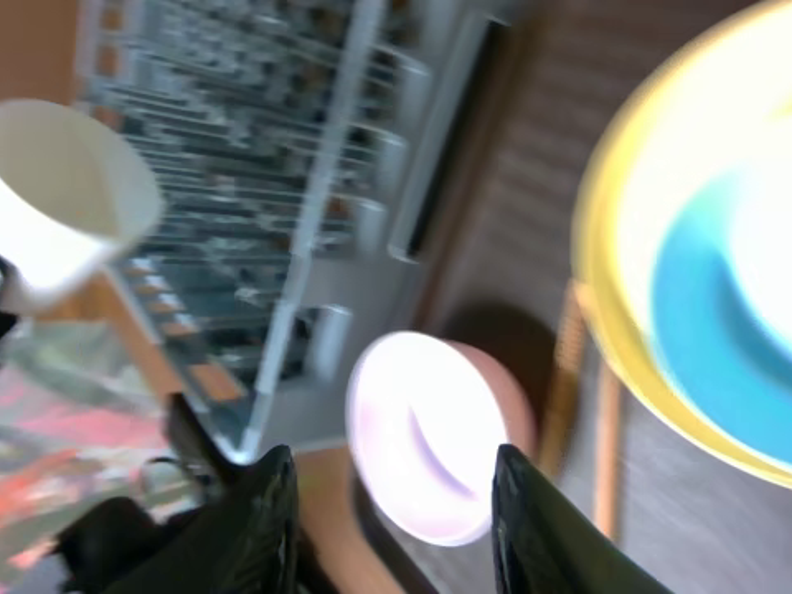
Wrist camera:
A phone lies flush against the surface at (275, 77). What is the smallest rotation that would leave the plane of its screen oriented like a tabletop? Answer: About 2°
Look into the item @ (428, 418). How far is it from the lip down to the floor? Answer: About 4.1 centimeters
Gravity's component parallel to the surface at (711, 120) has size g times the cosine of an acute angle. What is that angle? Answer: About 58°
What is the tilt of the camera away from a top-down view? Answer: About 45°
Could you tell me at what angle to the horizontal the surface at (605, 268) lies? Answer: About 55°
